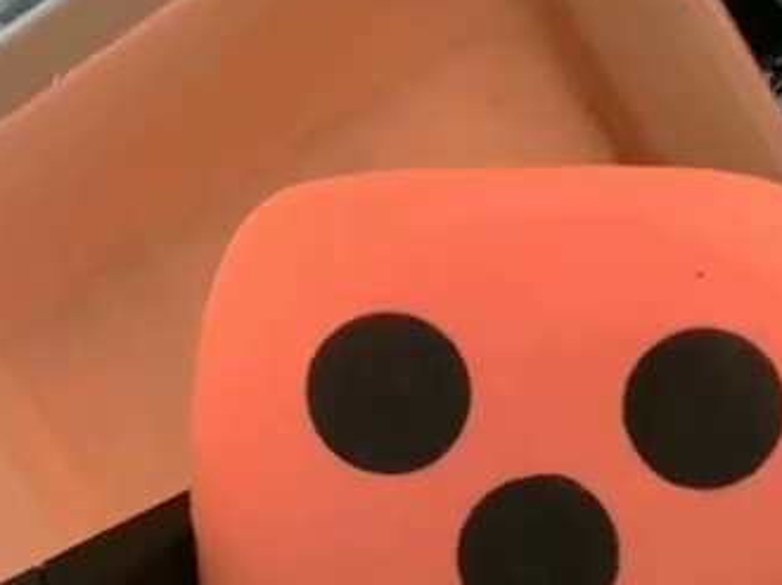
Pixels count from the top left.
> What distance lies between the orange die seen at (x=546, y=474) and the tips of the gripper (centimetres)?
3.2
